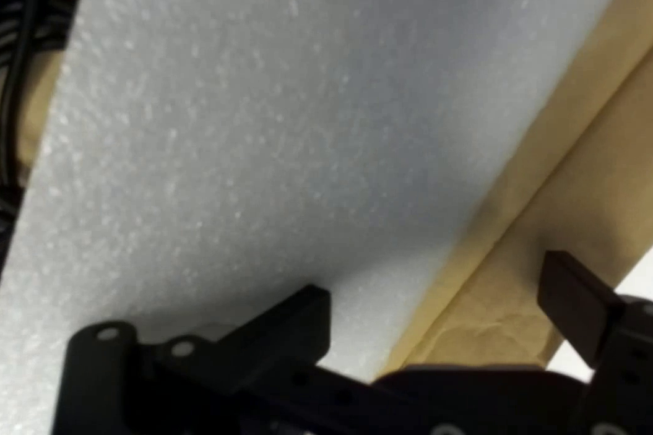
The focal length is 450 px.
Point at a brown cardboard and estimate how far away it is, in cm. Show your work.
Pixel: (601, 174)
Endpoints: (554, 168), (651, 247)
Size in the image = sqrt((651 - 554)^2 + (247 - 168)^2) = 125 px
True size ≈ 4.1 cm
Distance from the camera = focal length * true size / size in the image = 450 * 4.1 / 125 = 14.8 cm
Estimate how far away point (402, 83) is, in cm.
11.8
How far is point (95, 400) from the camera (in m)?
0.083
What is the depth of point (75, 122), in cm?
8.4
